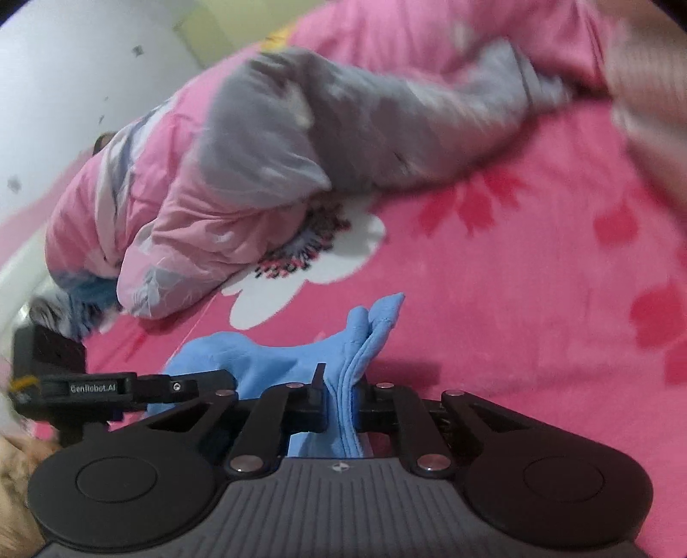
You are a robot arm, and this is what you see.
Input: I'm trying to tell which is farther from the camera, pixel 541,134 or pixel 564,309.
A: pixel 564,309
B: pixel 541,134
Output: B: pixel 541,134
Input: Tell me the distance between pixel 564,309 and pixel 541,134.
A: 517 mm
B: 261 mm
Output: B: 261 mm
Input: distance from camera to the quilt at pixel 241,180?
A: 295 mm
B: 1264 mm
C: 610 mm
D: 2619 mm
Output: A: 295 mm
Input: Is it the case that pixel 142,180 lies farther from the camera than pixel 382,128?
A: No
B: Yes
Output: B: Yes
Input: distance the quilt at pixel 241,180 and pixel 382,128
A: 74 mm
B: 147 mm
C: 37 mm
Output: B: 147 mm
